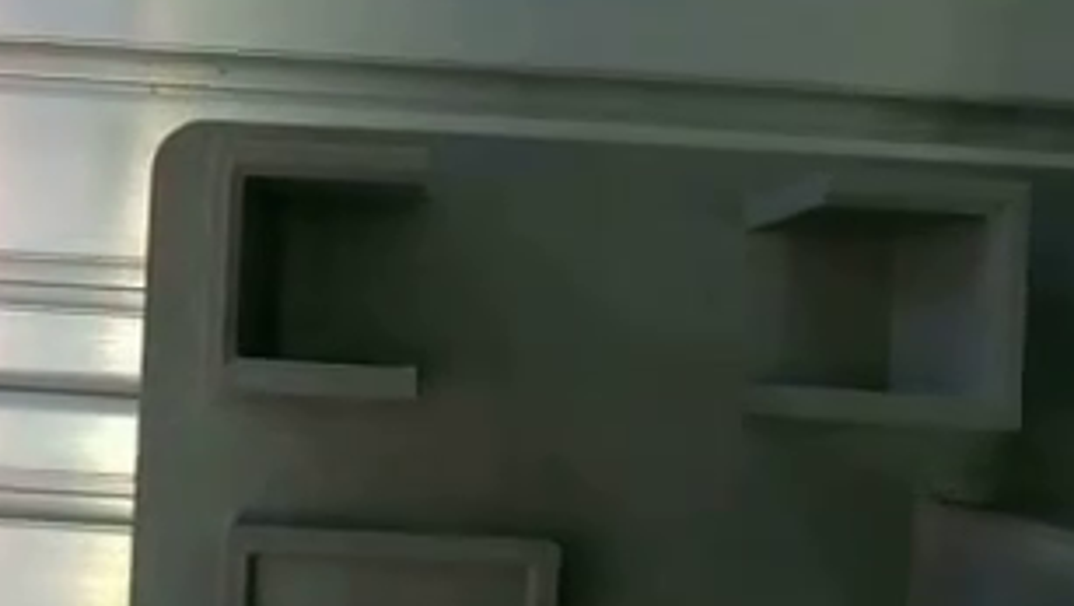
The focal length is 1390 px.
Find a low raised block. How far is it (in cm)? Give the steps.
Location: (397, 576)
Opposite edges: (230, 574), (558, 593)
Span in the image = √((558 - 230)² + (593 - 574)²) = 329 px
True span ≈ 5.6 cm
Distance from the camera = focal length · true span / span in the image = 1390 · 5.6 / 329 = 23.7 cm
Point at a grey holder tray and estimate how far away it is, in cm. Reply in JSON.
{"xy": [732, 590], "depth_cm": 25.1}
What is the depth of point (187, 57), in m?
0.256
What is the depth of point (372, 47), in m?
0.256
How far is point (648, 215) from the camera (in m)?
0.249
